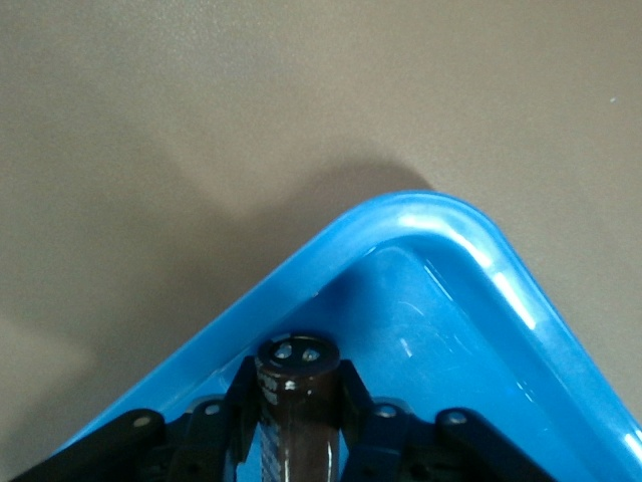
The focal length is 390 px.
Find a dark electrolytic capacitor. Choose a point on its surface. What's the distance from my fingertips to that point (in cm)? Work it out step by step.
Where the fingertips would meet: pixel (299, 392), depth: about 16.4 cm
Dark electrolytic capacitor: pixel (297, 366), depth: about 12.7 cm
Ahead = object depth - fingertip depth = 12.7 - 16.4 = -3.7 cm
Right of the fingertips: about 0.2 cm
Down from the fingertips: about -2.3 cm
Straight-line distance = sqrt(ahead^2 + right^2 + down^2) = sqrt((-3.7)^2 + 0.2^2 + (-2.3)^2) = 4.4 cm
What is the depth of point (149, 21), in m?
0.13
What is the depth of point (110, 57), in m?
0.13
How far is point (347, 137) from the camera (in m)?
0.14
